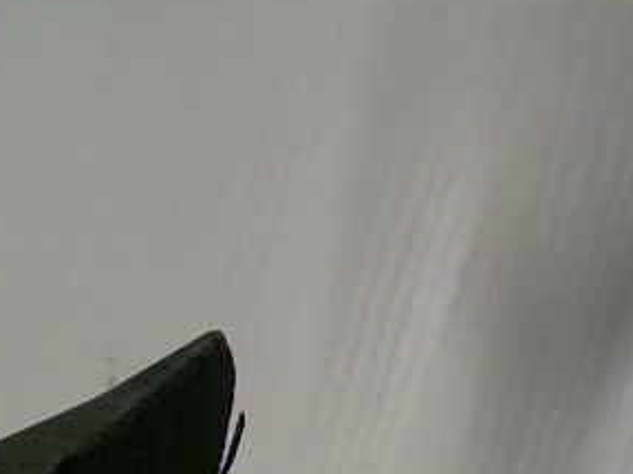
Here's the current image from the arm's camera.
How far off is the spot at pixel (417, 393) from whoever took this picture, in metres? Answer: 0.222
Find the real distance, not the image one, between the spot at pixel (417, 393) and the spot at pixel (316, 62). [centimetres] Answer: 9.2
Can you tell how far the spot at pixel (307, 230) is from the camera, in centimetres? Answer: 24.0
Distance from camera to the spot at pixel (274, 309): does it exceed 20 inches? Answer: no
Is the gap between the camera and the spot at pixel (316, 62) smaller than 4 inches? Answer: no
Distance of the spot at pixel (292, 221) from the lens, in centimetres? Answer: 24.3
